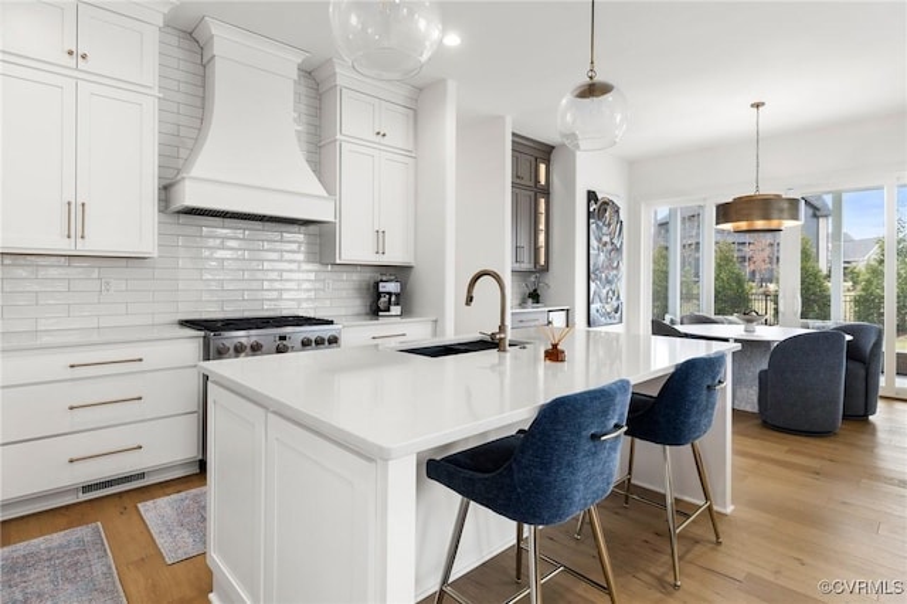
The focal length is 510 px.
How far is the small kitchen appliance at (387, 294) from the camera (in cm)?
430.9
